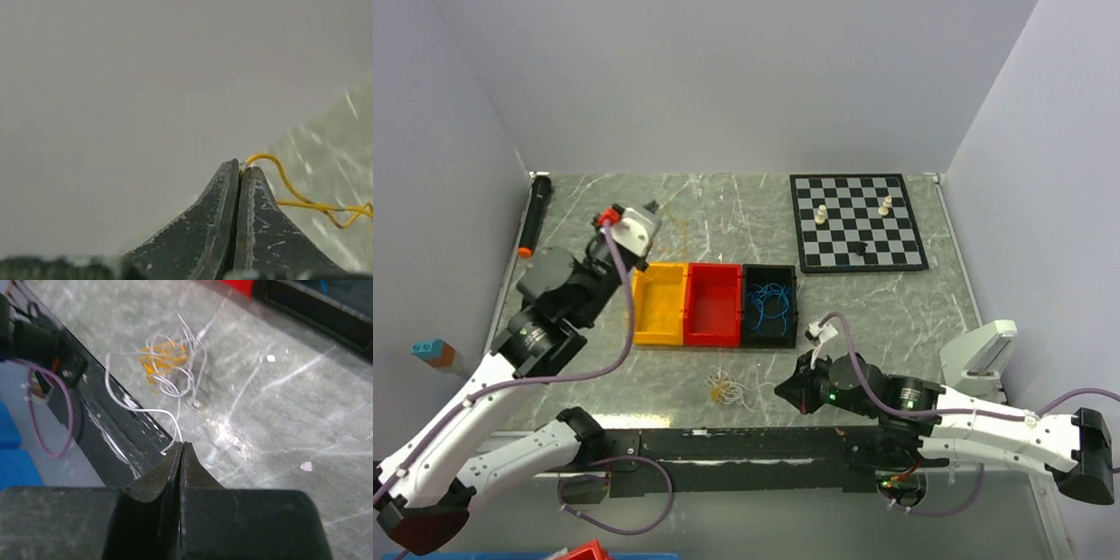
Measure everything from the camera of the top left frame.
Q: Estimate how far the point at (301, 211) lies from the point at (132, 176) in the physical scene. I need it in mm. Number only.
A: 244
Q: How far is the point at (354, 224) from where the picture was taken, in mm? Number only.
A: 584
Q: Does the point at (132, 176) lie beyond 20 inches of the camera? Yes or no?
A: yes
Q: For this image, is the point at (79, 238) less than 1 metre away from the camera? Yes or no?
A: yes
